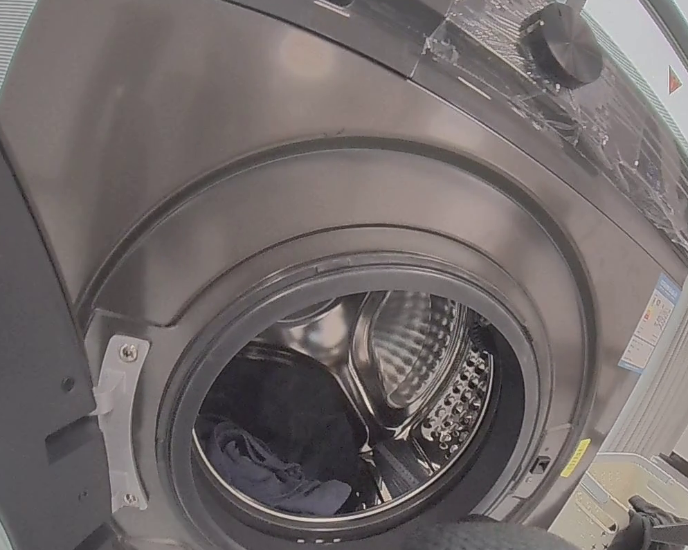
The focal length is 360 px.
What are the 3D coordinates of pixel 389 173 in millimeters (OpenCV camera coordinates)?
(25, -60, 213)

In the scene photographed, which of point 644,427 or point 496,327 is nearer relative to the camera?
point 496,327

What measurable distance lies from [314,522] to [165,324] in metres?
0.28

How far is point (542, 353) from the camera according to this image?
0.896ft

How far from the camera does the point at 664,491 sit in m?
0.56

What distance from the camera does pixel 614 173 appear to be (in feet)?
0.75

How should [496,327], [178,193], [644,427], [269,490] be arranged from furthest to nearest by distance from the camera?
1. [644,427]
2. [269,490]
3. [496,327]
4. [178,193]

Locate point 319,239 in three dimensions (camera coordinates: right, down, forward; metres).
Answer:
(-0.014, -0.020, 0.216)

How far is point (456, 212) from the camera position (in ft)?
0.75

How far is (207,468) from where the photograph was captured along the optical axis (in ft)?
0.98

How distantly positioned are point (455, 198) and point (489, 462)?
0.27 meters

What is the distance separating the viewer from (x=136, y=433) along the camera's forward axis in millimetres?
214

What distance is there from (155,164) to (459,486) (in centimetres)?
39.2

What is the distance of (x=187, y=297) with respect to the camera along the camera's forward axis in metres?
0.21

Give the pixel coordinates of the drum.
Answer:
(338, 420)

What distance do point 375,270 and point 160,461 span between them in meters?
0.19

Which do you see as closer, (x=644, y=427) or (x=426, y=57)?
(x=426, y=57)

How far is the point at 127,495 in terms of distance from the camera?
220 mm
